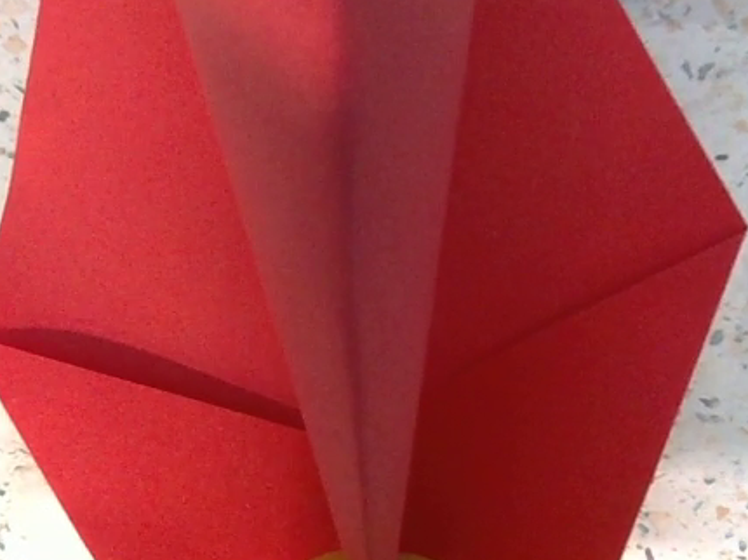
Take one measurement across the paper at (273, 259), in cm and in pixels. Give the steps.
Actual size ≈ 9.8 cm
Edges: (2, 226), (712, 314)
Size in the image = √((712 − 2)² + (314 − 226)²) = 715 px
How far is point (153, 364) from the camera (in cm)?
9.3
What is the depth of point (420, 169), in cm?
8.5
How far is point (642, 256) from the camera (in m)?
0.088
